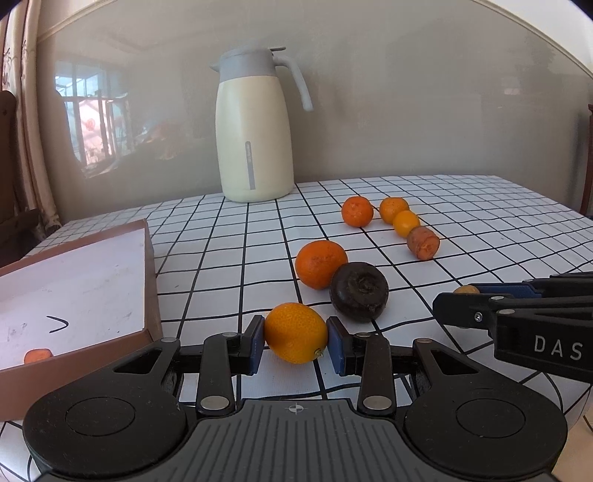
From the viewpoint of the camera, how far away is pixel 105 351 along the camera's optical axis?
0.369ft

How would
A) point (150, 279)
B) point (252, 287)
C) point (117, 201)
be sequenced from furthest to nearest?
point (117, 201) > point (252, 287) > point (150, 279)

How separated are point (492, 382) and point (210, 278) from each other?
0.238 meters

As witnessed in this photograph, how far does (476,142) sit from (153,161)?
2.608 feet

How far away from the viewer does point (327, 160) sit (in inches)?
22.41

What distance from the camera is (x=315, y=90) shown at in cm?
50.0

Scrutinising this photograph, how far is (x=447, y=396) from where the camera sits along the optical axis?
0.057m

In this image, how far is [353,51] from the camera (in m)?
0.466

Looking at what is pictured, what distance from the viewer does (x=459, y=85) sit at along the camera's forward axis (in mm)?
508

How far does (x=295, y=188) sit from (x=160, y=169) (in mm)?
302

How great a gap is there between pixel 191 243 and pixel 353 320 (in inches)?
8.93

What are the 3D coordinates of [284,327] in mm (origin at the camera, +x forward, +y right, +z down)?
(133, -6, 35)

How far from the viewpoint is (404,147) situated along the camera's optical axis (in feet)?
1.876

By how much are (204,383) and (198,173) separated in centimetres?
55.5

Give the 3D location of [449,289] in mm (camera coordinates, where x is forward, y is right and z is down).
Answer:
(207, 129, 28)

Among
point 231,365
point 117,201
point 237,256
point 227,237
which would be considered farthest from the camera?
point 117,201

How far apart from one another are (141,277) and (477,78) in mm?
838

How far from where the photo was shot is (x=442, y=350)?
0.271 feet

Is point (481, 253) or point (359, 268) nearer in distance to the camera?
point (359, 268)

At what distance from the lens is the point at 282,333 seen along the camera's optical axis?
0.132 meters

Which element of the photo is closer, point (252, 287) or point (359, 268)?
point (359, 268)

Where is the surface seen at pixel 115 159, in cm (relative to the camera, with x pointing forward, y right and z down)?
(50.2, -40.8, -21.9)

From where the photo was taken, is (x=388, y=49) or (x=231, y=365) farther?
(x=388, y=49)
